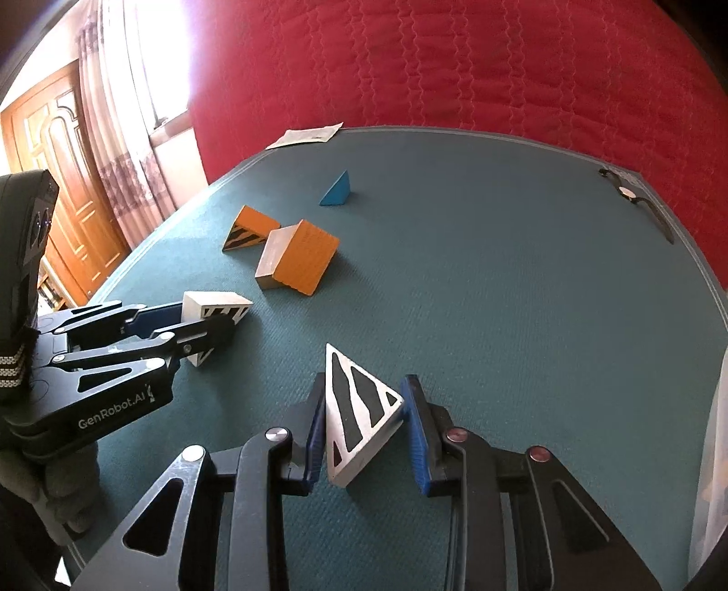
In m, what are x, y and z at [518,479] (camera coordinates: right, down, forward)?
(0.045, 0.051, 0.063)

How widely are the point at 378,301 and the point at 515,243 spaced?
11.9 centimetres

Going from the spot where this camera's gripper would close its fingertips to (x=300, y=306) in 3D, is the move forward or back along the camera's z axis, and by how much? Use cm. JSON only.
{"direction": "forward", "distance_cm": 4.8}

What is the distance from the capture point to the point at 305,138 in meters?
0.468

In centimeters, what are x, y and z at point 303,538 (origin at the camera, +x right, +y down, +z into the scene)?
(-2.6, 9.7, 8.7)

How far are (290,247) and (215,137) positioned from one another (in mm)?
809

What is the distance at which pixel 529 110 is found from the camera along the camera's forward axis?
13.78 inches

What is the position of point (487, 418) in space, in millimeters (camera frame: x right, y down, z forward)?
(56, 50, 113)

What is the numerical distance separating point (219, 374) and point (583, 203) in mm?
372

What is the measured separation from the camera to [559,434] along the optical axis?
0.099m

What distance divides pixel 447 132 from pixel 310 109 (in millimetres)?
320

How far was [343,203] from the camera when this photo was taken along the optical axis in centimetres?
26.1

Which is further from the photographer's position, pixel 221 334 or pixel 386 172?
pixel 386 172

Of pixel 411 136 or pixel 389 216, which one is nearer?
pixel 389 216

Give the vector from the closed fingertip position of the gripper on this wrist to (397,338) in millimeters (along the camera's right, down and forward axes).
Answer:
(16, -21, 22)

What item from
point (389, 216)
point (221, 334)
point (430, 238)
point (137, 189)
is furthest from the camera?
point (137, 189)

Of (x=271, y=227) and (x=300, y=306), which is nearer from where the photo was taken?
(x=300, y=306)

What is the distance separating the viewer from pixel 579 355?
4.83 inches

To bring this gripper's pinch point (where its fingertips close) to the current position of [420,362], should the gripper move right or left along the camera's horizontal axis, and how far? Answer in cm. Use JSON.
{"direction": "right", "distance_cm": 2.7}

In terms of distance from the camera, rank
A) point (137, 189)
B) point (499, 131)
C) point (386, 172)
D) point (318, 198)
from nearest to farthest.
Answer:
point (318, 198) < point (386, 172) < point (499, 131) < point (137, 189)

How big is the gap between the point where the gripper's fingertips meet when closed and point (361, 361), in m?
0.018

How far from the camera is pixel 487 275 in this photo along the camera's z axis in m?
0.173

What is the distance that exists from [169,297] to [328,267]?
0.494 feet

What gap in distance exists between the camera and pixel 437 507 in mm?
91

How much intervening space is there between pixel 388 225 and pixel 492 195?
0.391 ft

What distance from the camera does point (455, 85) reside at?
14.92 inches

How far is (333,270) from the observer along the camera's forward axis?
19.6 cm
